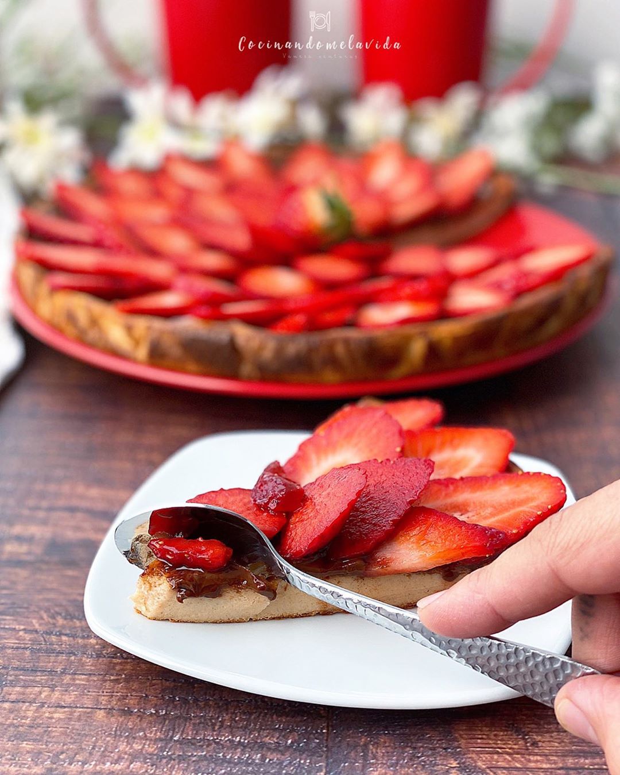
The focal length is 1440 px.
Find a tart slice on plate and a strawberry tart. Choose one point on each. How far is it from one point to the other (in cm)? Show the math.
Tart slice on plate: pixel (351, 519), depth ≈ 44.4 cm
Strawberry tart: pixel (298, 268), depth ≈ 64.3 cm
Offset across the image ≈ 9.6 cm
Depth offset = 64.3 - 44.4 = 19.9 cm
Distance = √(offset across the image² + depth offset²) = √(9.6² + 19.9²) = 22.1 cm
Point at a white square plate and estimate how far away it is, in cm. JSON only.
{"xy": [286, 644], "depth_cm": 43.9}
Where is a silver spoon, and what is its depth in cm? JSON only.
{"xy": [400, 621], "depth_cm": 40.9}
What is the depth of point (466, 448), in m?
0.483
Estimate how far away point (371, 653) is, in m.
0.436
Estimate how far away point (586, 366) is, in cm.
63.3
